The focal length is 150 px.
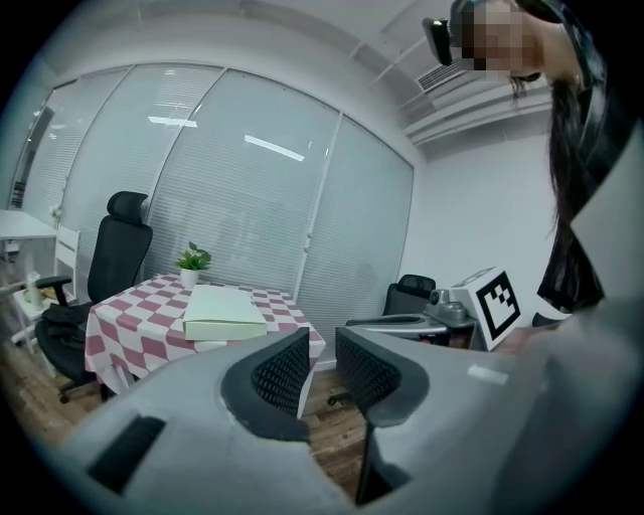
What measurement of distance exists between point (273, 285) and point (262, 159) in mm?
879

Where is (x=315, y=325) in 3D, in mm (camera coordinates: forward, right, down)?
(1184, -58, 587)

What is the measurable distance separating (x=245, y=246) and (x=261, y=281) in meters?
0.254

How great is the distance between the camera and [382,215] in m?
1.401

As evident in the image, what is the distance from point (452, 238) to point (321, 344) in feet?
5.116

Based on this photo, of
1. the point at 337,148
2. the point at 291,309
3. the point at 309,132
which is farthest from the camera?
the point at 337,148

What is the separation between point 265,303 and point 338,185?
1018 mm

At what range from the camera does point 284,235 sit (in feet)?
3.378

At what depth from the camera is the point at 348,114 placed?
44.54 inches

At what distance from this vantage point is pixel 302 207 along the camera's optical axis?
3.494 ft

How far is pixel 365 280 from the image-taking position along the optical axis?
4.495 feet

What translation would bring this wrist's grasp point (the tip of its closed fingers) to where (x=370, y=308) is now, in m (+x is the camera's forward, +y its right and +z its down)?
(1.325, 0.474, 0.488)

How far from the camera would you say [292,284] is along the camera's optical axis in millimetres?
1084

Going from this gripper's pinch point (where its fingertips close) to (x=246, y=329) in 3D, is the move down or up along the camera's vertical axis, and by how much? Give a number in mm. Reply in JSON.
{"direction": "down", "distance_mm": 173}

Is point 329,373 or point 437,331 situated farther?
point 329,373

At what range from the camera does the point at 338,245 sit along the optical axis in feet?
3.993

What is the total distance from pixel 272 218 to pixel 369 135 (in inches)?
51.38

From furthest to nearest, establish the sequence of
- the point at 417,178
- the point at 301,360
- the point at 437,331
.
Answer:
the point at 417,178 → the point at 437,331 → the point at 301,360

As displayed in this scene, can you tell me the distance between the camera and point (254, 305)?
550 millimetres

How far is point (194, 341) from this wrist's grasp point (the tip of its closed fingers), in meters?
0.455

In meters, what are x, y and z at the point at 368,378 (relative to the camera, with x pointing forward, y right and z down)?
(0.065, 0.024, 0.065)

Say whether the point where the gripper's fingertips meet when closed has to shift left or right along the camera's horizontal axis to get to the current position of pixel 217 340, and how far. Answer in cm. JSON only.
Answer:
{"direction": "left", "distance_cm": 30.8}

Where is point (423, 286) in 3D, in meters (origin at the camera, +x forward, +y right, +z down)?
(1.133, 0.848, 0.269)

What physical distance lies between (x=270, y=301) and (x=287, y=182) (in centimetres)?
79.4

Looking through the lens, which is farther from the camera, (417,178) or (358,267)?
(417,178)

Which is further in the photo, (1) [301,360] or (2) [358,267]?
(2) [358,267]

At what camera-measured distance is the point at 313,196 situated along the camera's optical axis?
3.586ft
